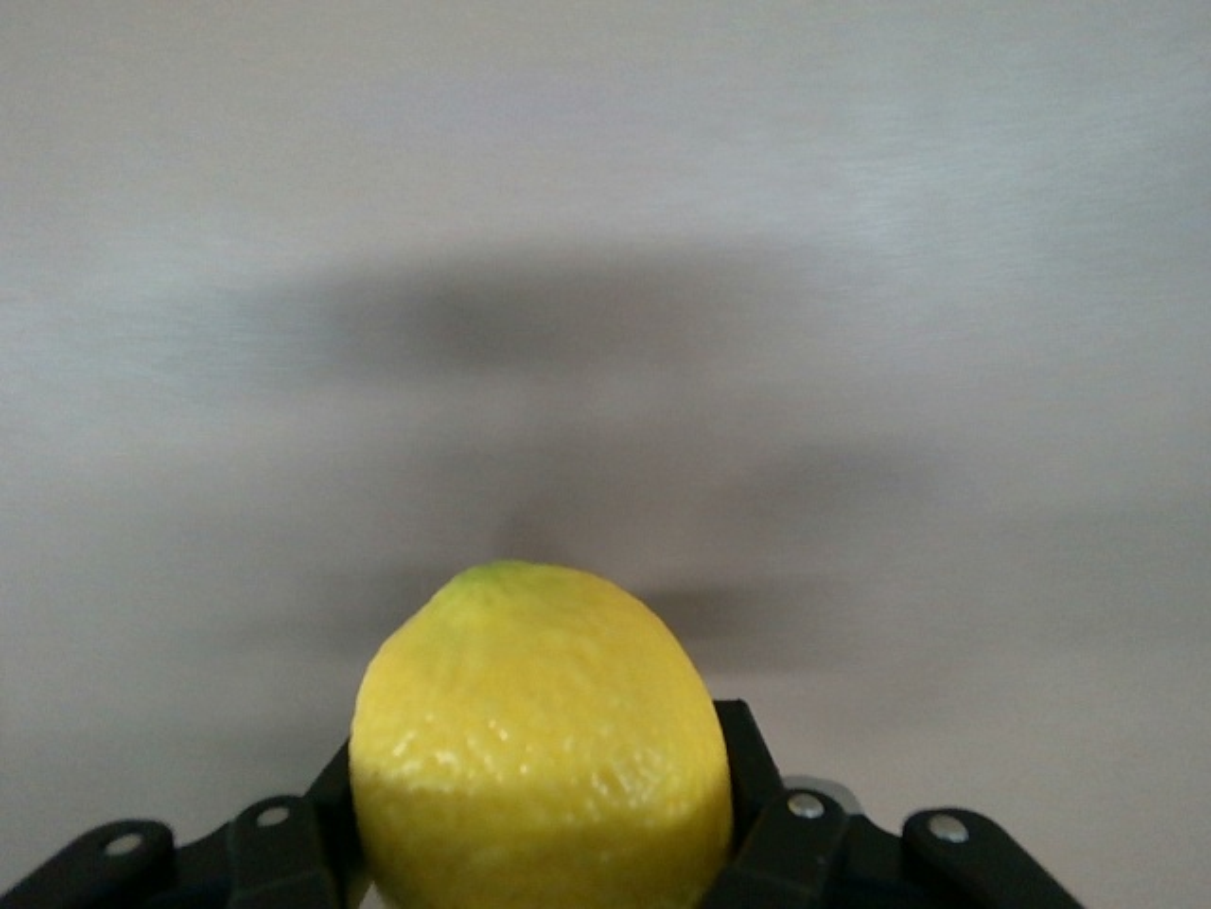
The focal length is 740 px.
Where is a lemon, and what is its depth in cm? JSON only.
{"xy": [540, 756], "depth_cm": 10.7}
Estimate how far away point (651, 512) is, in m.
0.194
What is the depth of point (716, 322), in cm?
18.1
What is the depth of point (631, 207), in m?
0.177
